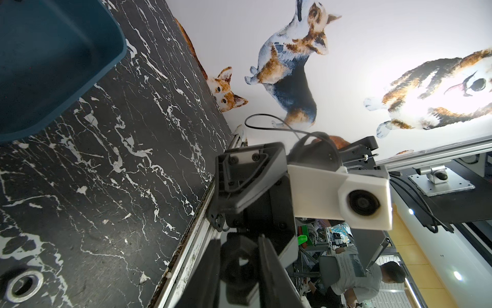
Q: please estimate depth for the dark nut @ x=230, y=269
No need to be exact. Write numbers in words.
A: Three inches.
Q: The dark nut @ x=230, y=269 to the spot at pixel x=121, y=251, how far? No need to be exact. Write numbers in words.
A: Ten inches.
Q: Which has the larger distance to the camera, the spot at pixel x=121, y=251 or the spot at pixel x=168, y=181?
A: The spot at pixel x=168, y=181.
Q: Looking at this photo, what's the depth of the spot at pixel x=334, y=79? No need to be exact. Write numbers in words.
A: Twenty-two inches.
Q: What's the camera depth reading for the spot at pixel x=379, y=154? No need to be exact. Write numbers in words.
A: Twenty-five inches.
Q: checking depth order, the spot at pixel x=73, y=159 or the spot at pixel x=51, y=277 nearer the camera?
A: The spot at pixel x=51, y=277.
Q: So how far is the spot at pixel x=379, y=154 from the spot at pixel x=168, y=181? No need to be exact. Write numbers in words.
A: Twenty-nine inches.
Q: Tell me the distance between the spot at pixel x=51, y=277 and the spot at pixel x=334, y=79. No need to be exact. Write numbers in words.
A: Twenty-eight inches.
